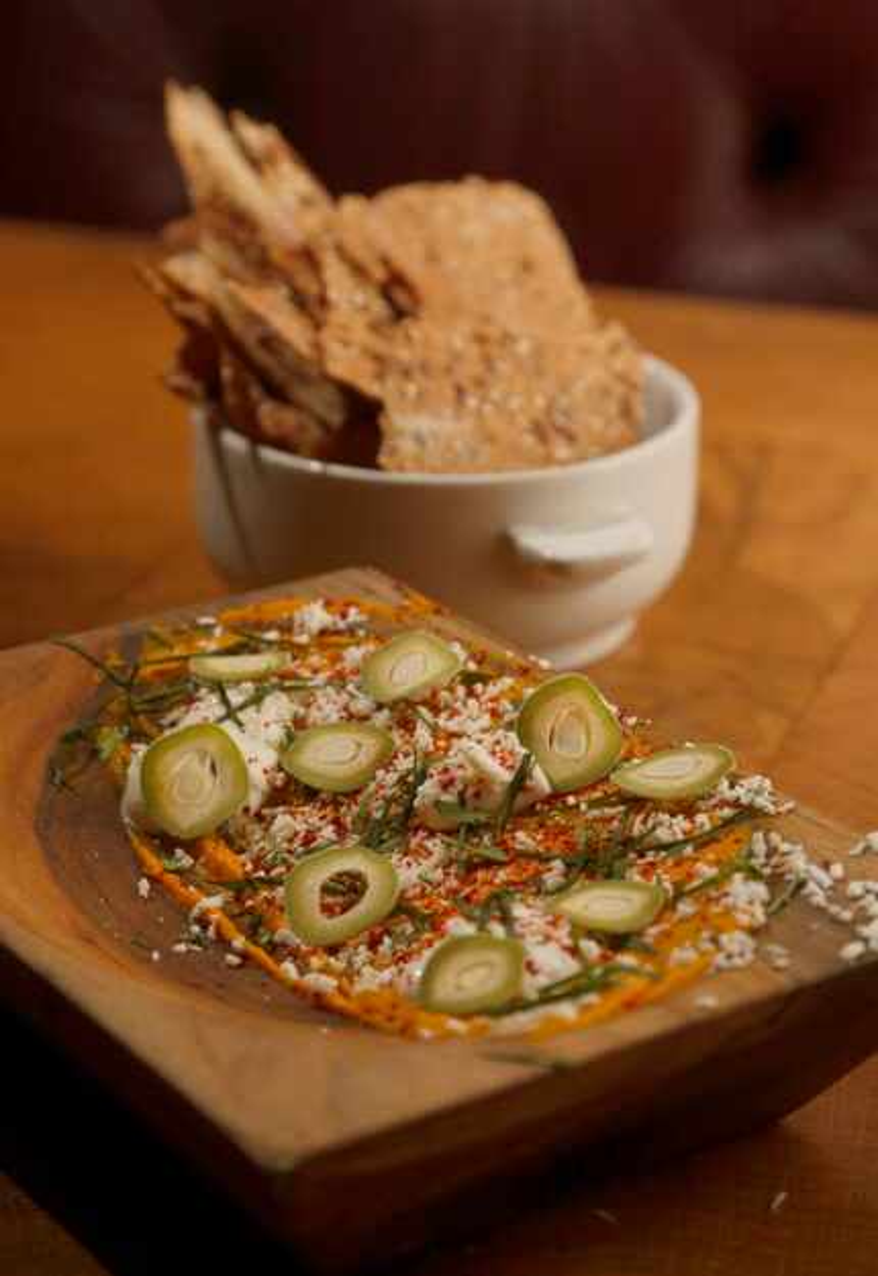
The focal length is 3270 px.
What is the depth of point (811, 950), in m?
0.573
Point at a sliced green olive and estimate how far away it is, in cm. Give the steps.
Position in the image: (676, 772)
Endpoints: (613, 782), (734, 762)
Apparent span = √((734 - 613)² + (782 - 762)²) = 123 px
True span ≈ 2.3 cm
Depth = focal length × true span / apparent span = 3270 × 2.3 / 123 = 61.1 cm
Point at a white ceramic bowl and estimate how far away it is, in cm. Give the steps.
Position in the image: (472, 525)
Endpoints: (199, 517), (689, 533)
Apparent span = √((689 - 199)² + (533 - 517)²) = 490 px
True span ≈ 11.5 cm
Depth = focal length × true span / apparent span = 3270 × 11.5 / 490 = 76.7 cm
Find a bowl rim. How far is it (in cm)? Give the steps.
Position in the image: (495, 476)
Endpoints: (225, 444), (695, 423)
Apparent span = √((695 - 225)² + (444 - 423)²) = 470 px
True span ≈ 11.5 cm
Depth = focal length × true span / apparent span = 3270 × 11.5 / 470 = 80.0 cm
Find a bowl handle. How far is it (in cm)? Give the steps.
Position in the image: (584, 546)
Endpoints: (513, 548), (654, 542)
Apparent span = √((654 - 513)² + (548 - 542)²) = 141 px
True span ≈ 3.3 cm
Depth = focal length × true span / apparent span = 3270 × 3.3 / 141 = 76.5 cm
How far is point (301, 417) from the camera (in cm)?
76.6
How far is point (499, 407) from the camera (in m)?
0.772
